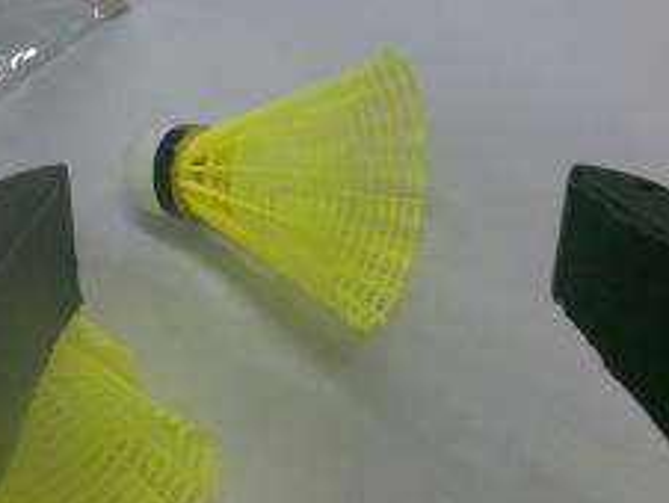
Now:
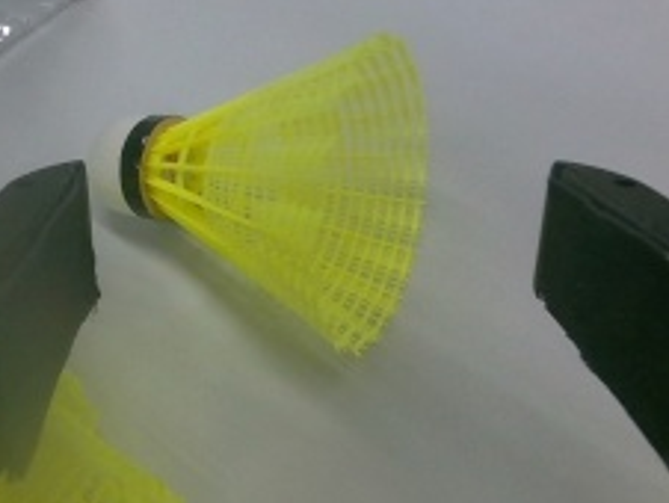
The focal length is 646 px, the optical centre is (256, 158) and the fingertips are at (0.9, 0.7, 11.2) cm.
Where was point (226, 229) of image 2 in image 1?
[250, 227]
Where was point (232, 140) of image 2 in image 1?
[254, 147]
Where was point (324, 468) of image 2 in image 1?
[338, 435]
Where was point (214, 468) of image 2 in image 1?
[240, 436]
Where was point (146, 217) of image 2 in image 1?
[176, 216]
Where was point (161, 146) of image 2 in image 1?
[190, 152]
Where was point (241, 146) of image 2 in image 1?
[262, 152]
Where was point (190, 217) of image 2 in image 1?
[218, 215]
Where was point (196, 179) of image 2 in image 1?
[224, 181]
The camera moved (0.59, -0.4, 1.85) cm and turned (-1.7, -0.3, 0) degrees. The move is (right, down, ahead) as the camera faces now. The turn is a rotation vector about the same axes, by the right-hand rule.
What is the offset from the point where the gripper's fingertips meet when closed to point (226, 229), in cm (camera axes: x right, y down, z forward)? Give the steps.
Same point in image 1: (250, 227)
Lens distortion: small
Corrected for the turn = (250, 227) rotated by (1.7, 0.3, 0) degrees = (253, 208)
Disparity in x = 253 - 226 = 27 px
Pixels from centre = 253 - 256 = -3 px
Depth = (focal length · move right - pixels from centre · move ahead) / disparity = (646 · 0.59 - (-3) · 1.85) / 27 = (381.14 - (-5.55)) / 27 = 386.69 / 27 = 14.3 cm
Right of the camera = (x - centre x) · depth / focal length = (226 - 256) · 14.3 / 646 = -0.7 cm
Down from the camera = (y - centre y) · depth / focal length = (229 - 158) · 14.3 / 646 = 1.6 cm
Offset = (right, down, depth) - fingertips = (-0.7, 1.6, 14.3) - (0.9, 0.7, 11.2) = (-1.6, 0.9, 3.1) cm
Is that point where the fingertips would close? no
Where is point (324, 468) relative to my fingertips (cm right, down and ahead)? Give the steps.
Same point in image 1: (338, 435)
Lens distortion: small
Corrected for the turn = (338, 435) rotated by (1.7, 0.3, 0) degrees = (340, 413)
Disparity in y = 413 - 468 = -55 px
Pixels from centre = 413 - 158 = 255 px
Depth = (focal length · move down - pixels from centre · move ahead) / disparity = (646 · (-0.4) - 255 · 1.85) / (-55) = (-258.4 - 471.75) / (-55) = -730.15 / (-55) = 13.3 cm
Right of the camera = (x - centre x) · depth / focal length = (324 - 256) · 13.3 / 646 = 1.4 cm
Down from the camera = (y - centre y) · depth / focal length = (468 - 158) · 13.3 / 646 = 6.4 cm
Offset = (right, down, depth) - fingertips = (1.4, 6.4, 13.3) - (0.9, 0.7, 11.2) = (0.5, 5.7, 2.1) cm
Is that point where the fingertips would close? no
